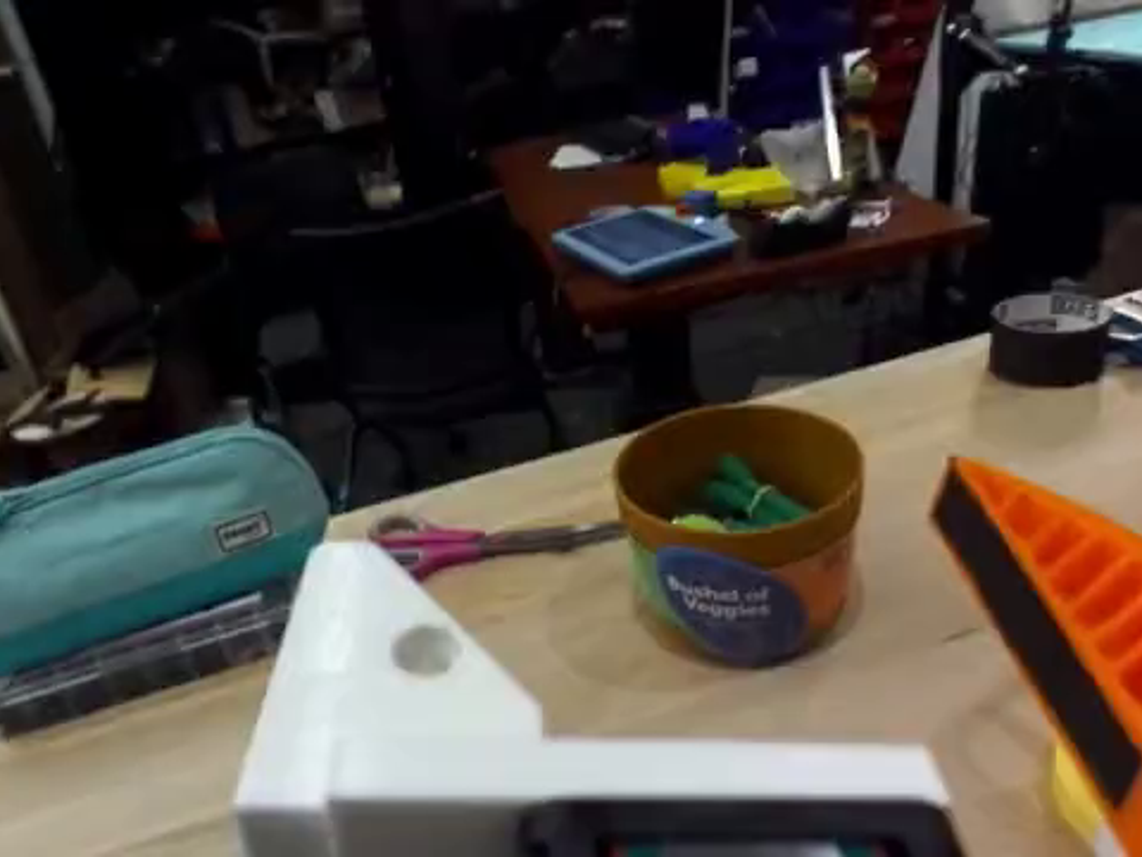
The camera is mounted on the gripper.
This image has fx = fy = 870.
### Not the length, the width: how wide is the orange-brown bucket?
4.5 inches

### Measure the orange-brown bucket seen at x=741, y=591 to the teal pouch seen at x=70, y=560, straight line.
15.5 inches

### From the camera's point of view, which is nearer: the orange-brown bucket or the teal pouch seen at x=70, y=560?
the orange-brown bucket

